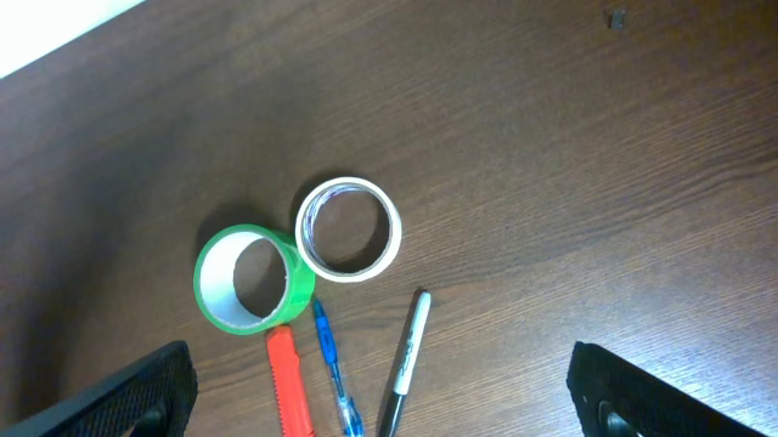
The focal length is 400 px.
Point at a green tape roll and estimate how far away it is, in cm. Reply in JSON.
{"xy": [223, 308], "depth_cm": 33.9}
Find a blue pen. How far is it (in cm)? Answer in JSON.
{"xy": [347, 408], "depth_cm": 33.7}
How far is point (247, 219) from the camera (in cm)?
38.1
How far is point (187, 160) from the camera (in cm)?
40.0
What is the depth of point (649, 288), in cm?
31.3
